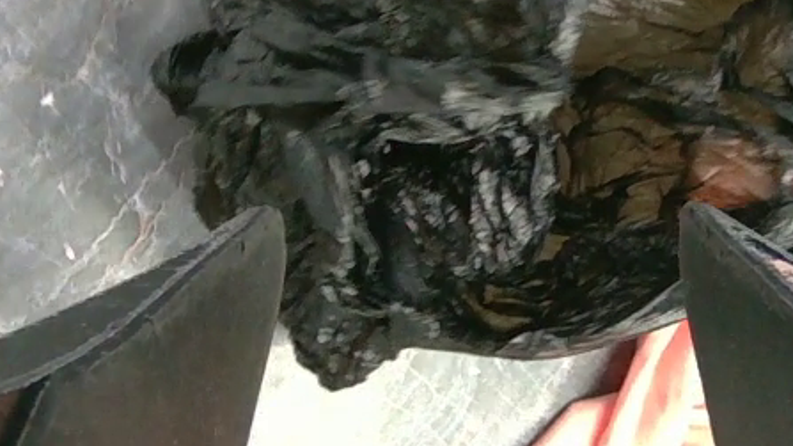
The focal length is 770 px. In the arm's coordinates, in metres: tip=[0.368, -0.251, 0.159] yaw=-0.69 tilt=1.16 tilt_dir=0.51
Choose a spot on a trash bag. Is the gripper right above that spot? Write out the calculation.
Trash bag: pixel (529, 59)
Going straight down, the gripper lands at: (318, 226)
Gap right in the image ≈ 0.041 m
Gap up in the image ≈ 0.043 m
Image right, in the arm's axes = (cos(yaw), sin(yaw)) = (cos(-0.69), sin(-0.69)) = (0.771, -0.637)
Image up, in the arm's axes = (-sin(yaw), cos(yaw)) = (0.637, 0.771)
Move = gap right × image right + gap up × image up = 0.041 × (0.771, -0.637) + 0.043 × (0.637, 0.771) = (0.059, 0.007) m
Goal = tip + move = (0.368, -0.251) + (0.059, 0.007) = (0.427, -0.244) m
Length of the move = √(0.059² + 0.007²) = 0.059 m
Lined up (within 0.02 m)? 0.059 ≥ 0.02, so no
